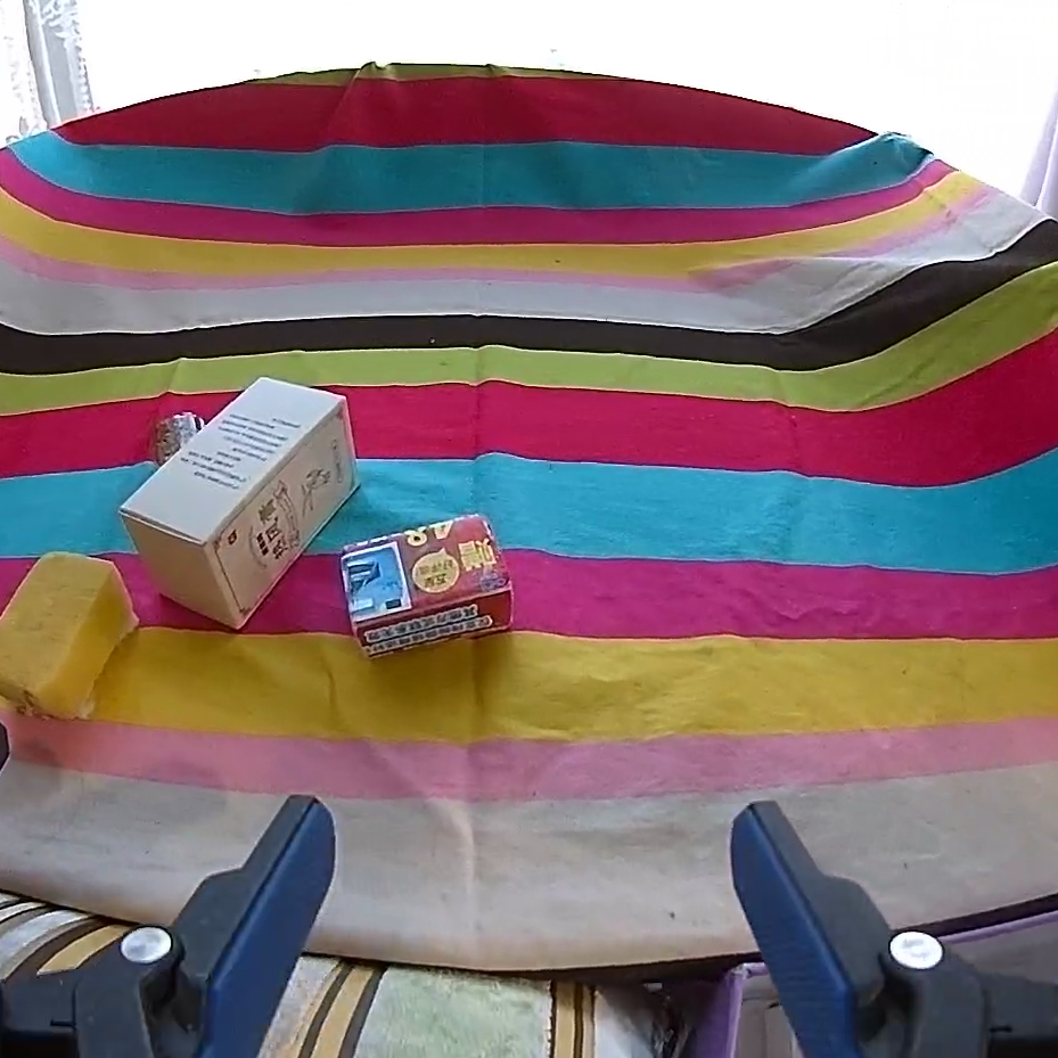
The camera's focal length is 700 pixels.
<question>The red box: how wide? Report lengths in inches. Reply in plain English.</question>
<answer>I'd put it at 2.3 in.</answer>
<question>Checking: how far is the red box from my camera right now? Report lengths in inches. Reply in plain English.</question>
<answer>I'd estimate 9.7 in.</answer>
<question>Estimate the camera's range to the white carton @ (236, 506). Report lengths in inches. Reply in plain English.</question>
<answer>Roughly 9.4 in.</answer>
<question>How much distance lies between the white carton @ (236, 506) and the red box @ (432, 583), point to point? Report lengths in inches. Reply in plain English.</question>
<answer>I get 3.1 in.</answer>
